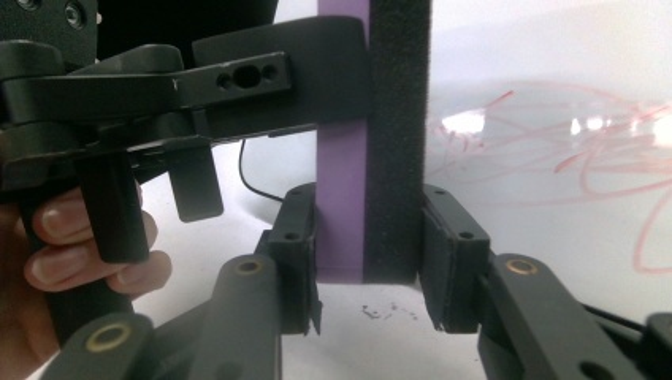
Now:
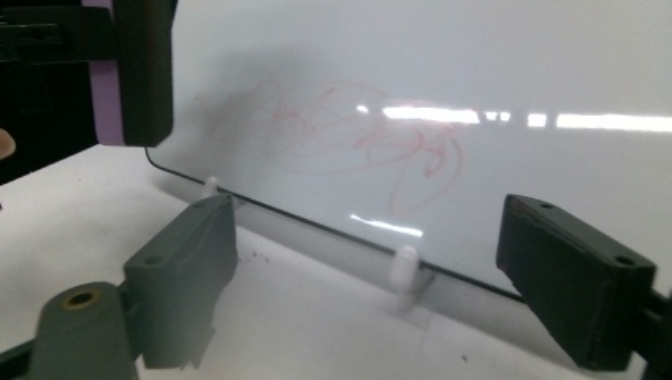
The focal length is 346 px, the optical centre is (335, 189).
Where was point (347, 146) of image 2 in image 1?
[543, 169]
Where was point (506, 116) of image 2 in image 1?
out of view
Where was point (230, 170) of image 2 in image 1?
hidden
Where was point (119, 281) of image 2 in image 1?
[227, 332]
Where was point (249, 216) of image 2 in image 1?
hidden
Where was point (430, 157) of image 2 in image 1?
out of view
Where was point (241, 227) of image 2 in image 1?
hidden
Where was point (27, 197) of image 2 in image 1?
hidden
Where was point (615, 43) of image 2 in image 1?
out of view
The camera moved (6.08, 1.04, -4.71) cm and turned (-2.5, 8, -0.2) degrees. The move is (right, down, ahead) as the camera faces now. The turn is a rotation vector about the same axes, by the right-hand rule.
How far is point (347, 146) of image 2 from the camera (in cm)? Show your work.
Same point in image 1: (543, 169)
Lens distortion: small
Corrected for the turn = (543, 169) rotated by (2.5, -8, 0.2) degrees = (483, 156)
Shift in x = 483 - 347 = 136 px
Pixels from centre = 483 - 335 = 148 px
Depth = (focal length * move right - pixels from centre * move ahead) / shift = (346 * 6.08 - 148 * (-4.71)) / 136 = (2103.68 - (-697.08)) / 136 = 2800.76 / 136 = 20.6 cm
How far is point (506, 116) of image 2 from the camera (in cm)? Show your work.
Same point in image 1: out of view, so can't triangulate
Depth ~ 15.8 cm
